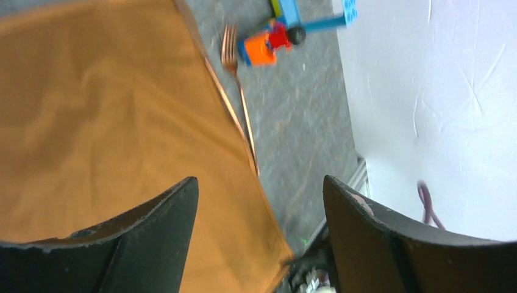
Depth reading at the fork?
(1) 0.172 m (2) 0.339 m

2

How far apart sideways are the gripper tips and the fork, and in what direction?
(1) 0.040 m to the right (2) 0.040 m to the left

2

